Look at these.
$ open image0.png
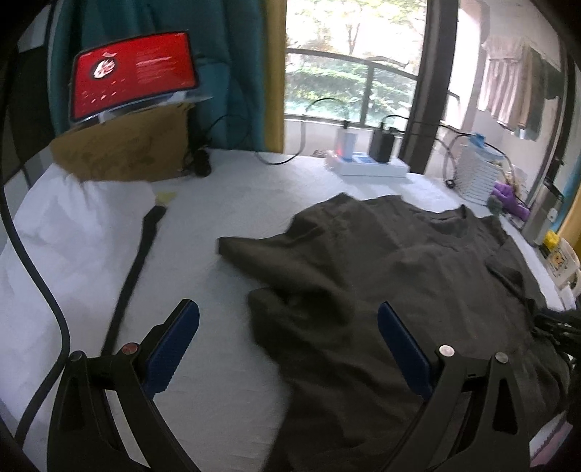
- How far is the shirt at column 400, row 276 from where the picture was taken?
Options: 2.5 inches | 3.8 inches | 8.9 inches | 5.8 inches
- 8.9 inches
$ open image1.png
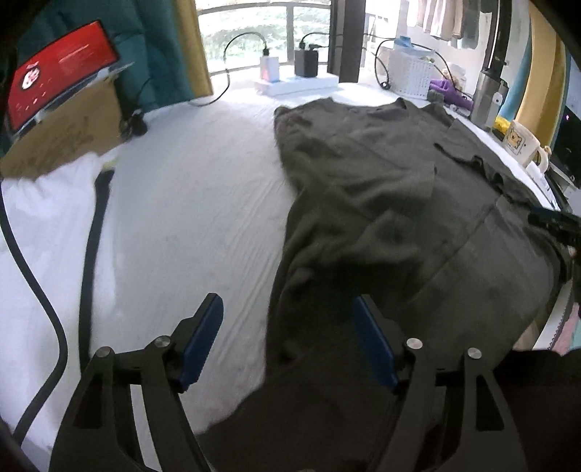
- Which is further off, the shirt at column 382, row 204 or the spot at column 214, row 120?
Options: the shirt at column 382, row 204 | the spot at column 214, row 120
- the spot at column 214, row 120
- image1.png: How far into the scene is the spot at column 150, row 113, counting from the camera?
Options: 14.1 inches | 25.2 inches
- 14.1 inches
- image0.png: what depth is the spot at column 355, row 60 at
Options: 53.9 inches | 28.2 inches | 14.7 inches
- 53.9 inches
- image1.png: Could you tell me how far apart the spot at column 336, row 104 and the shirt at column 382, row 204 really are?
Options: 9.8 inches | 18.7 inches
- 9.8 inches
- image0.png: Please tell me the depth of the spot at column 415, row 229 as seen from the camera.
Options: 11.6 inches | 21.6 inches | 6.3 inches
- 11.6 inches
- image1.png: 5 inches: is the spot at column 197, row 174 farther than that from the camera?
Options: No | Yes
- Yes
